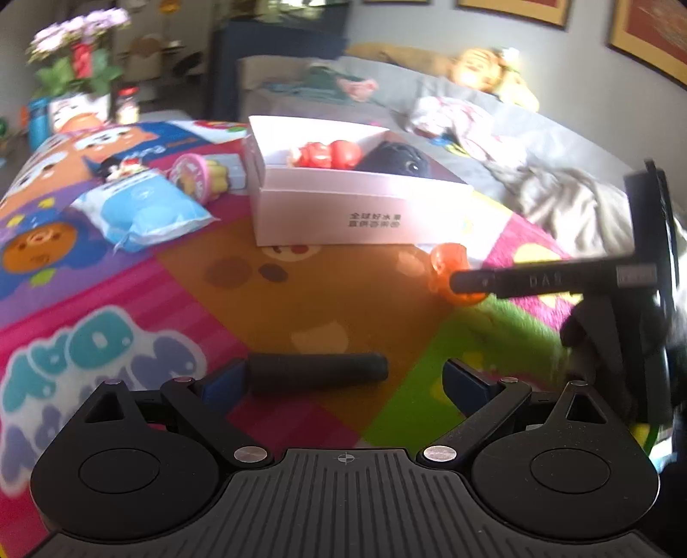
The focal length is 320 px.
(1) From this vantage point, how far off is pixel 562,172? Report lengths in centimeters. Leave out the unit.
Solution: 91.2
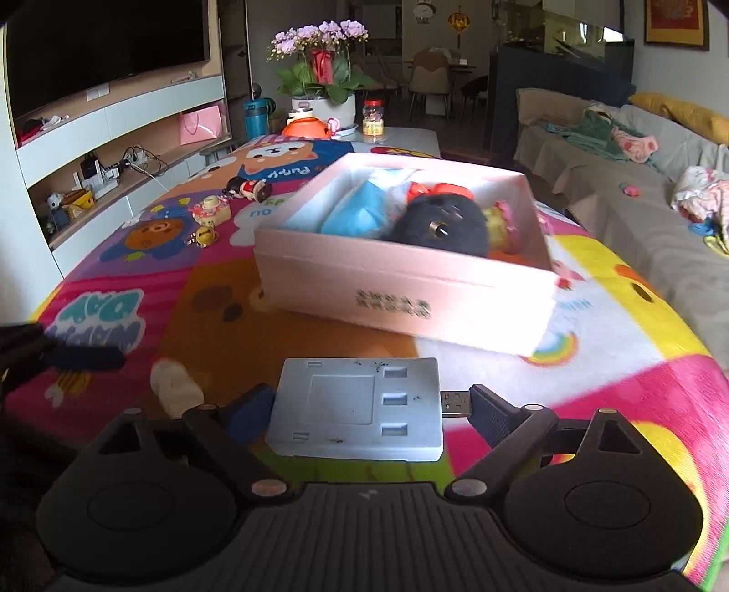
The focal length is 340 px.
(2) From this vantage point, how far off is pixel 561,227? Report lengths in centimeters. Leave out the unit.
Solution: 36.4
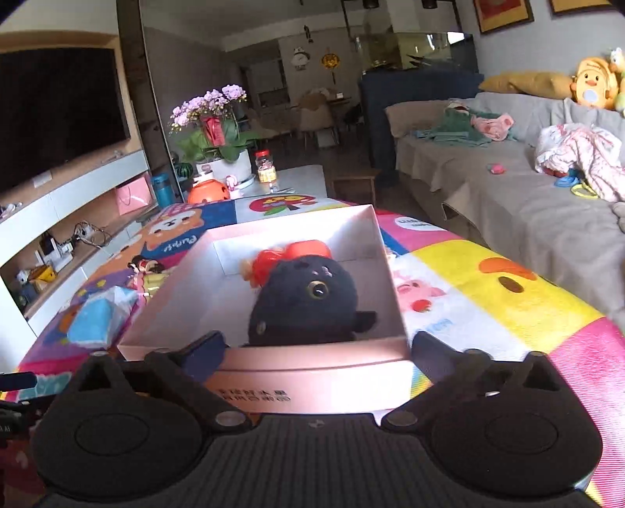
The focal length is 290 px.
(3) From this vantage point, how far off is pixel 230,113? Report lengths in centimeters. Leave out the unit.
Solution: 117.2
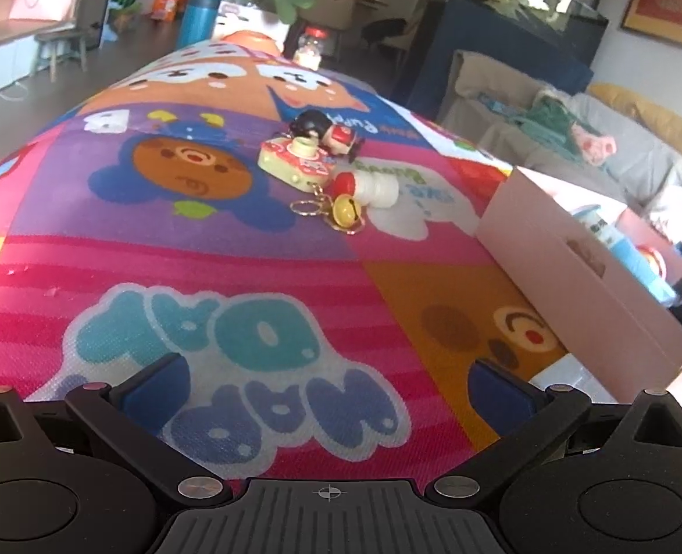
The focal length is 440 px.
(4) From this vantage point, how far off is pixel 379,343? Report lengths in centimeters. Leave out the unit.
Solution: 21.1
